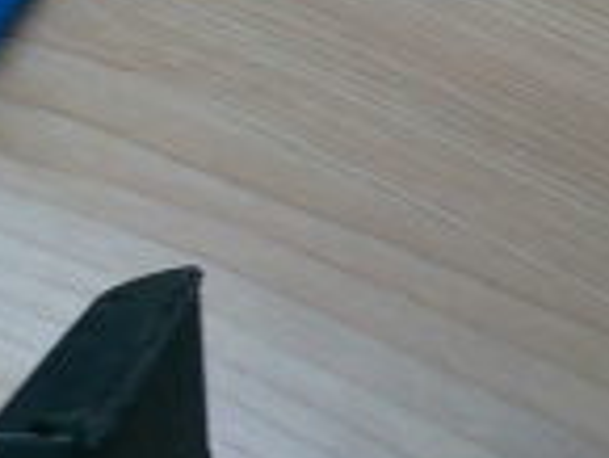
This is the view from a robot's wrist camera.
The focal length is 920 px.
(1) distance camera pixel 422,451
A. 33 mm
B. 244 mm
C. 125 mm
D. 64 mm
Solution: C
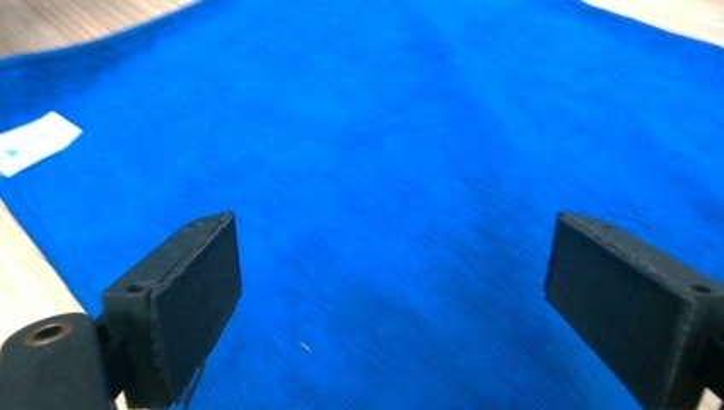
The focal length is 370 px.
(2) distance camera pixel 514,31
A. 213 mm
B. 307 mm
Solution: A
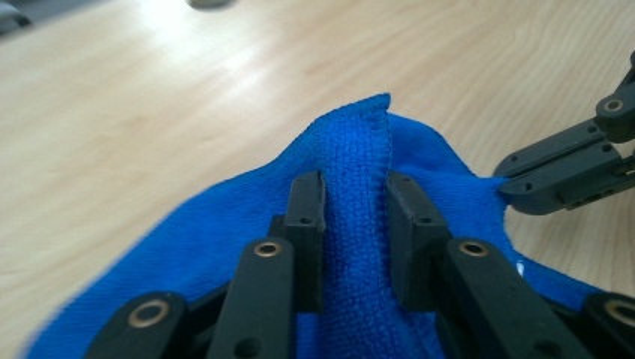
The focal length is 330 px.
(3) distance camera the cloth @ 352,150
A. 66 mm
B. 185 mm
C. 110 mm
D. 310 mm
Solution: C
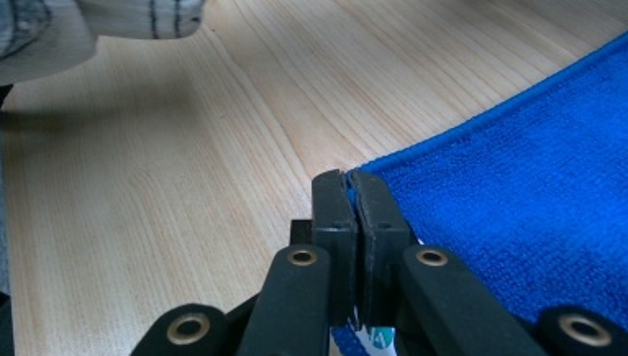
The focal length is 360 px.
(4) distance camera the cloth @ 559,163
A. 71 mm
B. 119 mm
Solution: B
